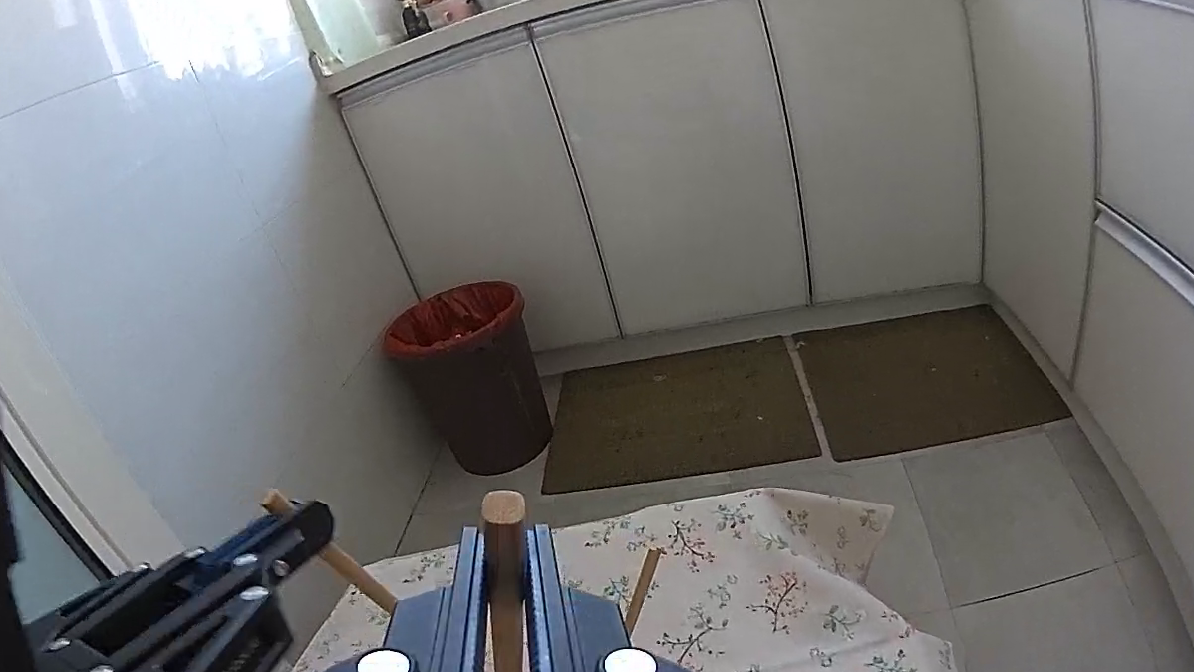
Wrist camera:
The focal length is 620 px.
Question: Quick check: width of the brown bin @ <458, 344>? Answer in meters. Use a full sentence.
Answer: The brown bin @ <458, 344> has a width of 0.223 m.

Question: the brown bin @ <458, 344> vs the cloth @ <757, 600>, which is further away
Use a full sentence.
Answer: Seen from the camera, of the brown bin @ <458, 344> and the cloth @ <757, 600> the further one is the brown bin.

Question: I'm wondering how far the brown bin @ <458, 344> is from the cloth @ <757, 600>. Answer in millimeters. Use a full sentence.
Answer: The straight-line distance between the cloth @ <757, 600> and the brown bin @ <458, 344> is 654 mm.

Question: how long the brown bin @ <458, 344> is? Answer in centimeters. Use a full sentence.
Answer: The span of the brown bin @ <458, 344> along its longest direction is 36.5 cm.

